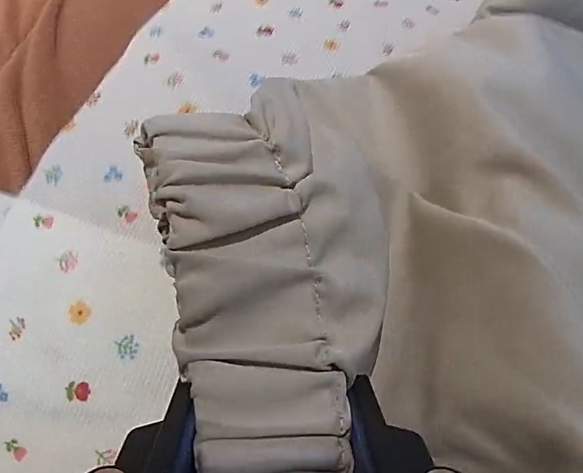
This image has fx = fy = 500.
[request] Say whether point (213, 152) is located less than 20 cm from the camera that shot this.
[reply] Yes.
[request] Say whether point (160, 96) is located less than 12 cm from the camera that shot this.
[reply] No.
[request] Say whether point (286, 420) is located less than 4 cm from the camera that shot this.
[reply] No.
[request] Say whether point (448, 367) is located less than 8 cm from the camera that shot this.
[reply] No.
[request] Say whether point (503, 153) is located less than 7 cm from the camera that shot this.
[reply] No.
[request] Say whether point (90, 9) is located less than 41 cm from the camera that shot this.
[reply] Yes.
